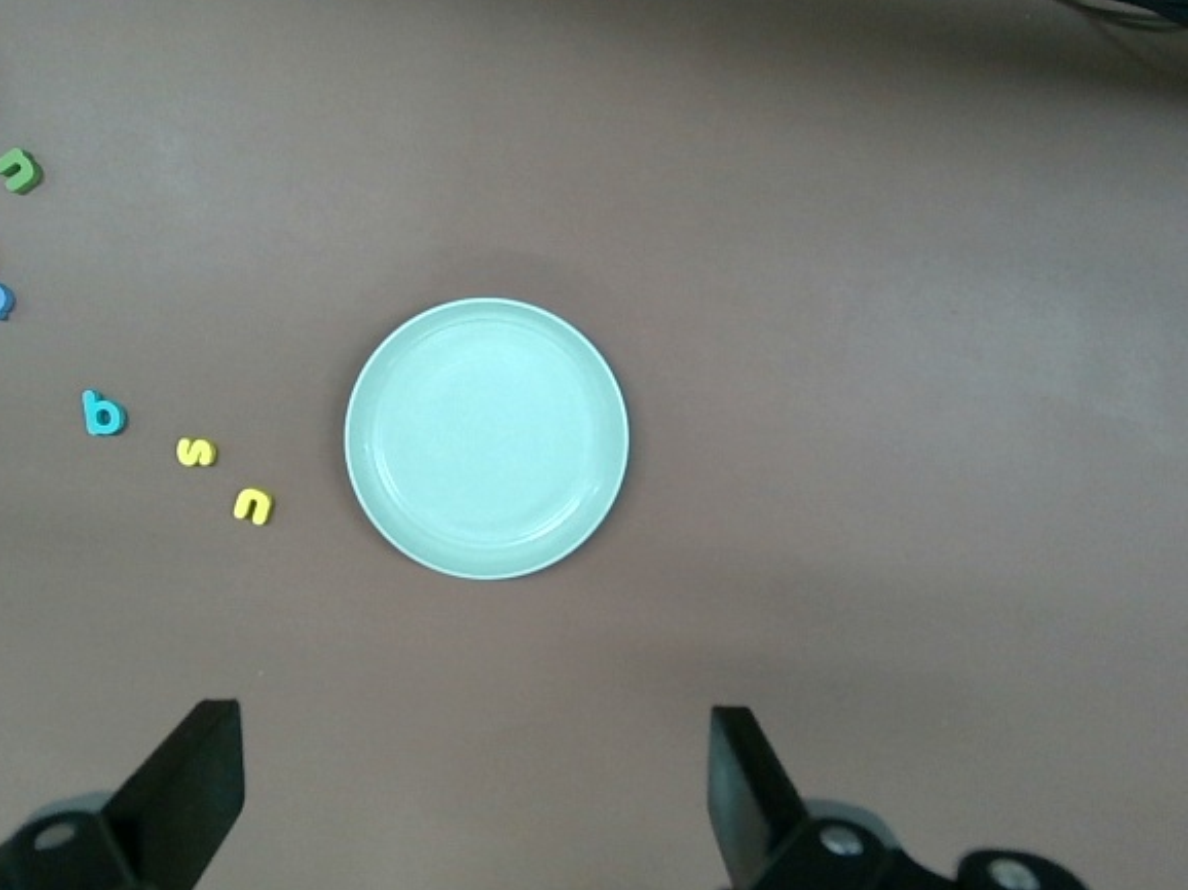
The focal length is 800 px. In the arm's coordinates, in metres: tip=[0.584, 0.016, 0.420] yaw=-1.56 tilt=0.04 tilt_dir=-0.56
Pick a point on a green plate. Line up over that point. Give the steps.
Green plate: pixel (488, 440)
Going straight down, the gripper lands at: (504, 465)
Offset right in the image ≈ -0.012 m
Offset up in the image ≈ 0.018 m
Image right, in the arm's axes = (cos(yaw), sin(yaw)) = (cos(-1.56), sin(-1.56)) = (0.011, -1.000)
Image up, in the arm's axes = (-sin(yaw), cos(yaw)) = (1.000, 0.011)
Move = offset right × image right + offset up × image up = -0.012 × (0.011, -1.000) + 0.018 × (1.000, 0.011) = (0.018, 0.012) m
Goal = tip + move = (0.584, 0.016) + (0.018, 0.012) = (0.602, 0.028) m
Length of the move = √(0.018² + 0.012²) = 0.022 m
Already lined up (within 0.02 m)? 0.022 ≥ 0.02, so no
